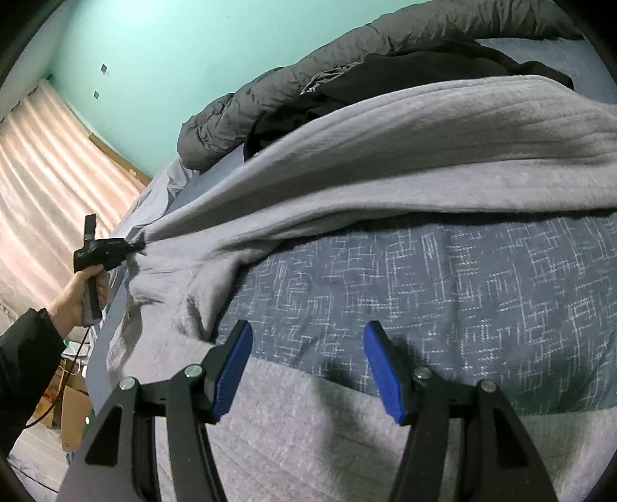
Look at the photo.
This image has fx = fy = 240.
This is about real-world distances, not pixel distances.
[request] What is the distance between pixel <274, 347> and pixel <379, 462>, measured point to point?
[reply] Approx. 4.8 inches
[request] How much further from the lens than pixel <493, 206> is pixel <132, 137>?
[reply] Approx. 44.6 inches
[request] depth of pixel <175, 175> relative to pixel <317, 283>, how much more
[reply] Approx. 36.6 inches
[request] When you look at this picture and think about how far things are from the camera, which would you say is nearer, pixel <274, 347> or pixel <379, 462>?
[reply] Pixel <379, 462>
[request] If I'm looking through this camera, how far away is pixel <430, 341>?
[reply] Approx. 4.8 inches
